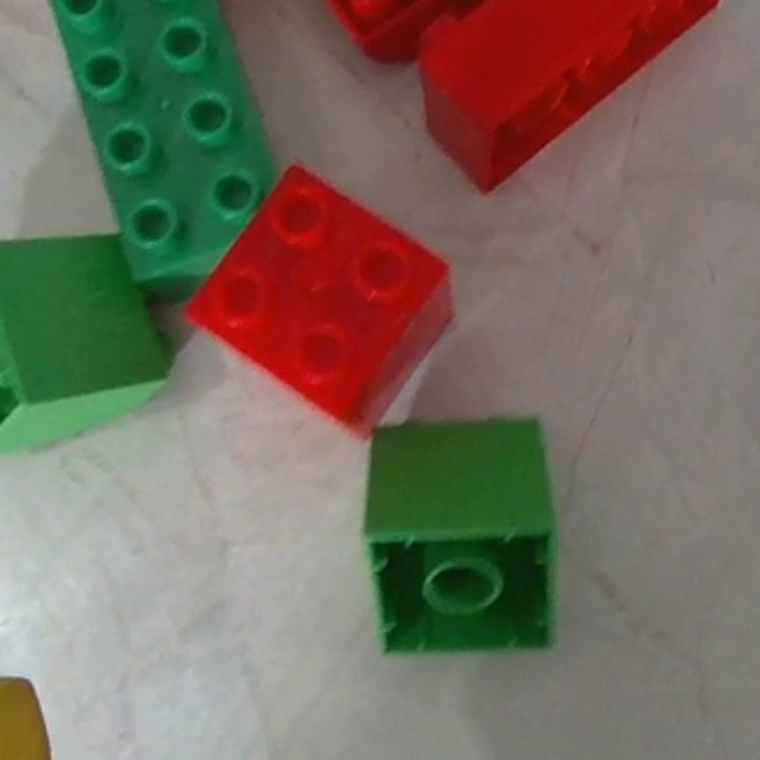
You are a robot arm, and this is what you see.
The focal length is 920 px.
Prompt: If the photo were rotated 90 degrees counterclockwise, would the red lego near column 563, row 26 appear above or below the long green brick near column 149, row 45?
(1) below
(2) above
Response: (2) above

Prompt: Which of the long green brick near column 149, row 45 or the red lego near column 563, row 26 could be slid left, as the camera sees it, without getting any closer to the other?
(1) the red lego
(2) the long green brick
Response: (2) the long green brick

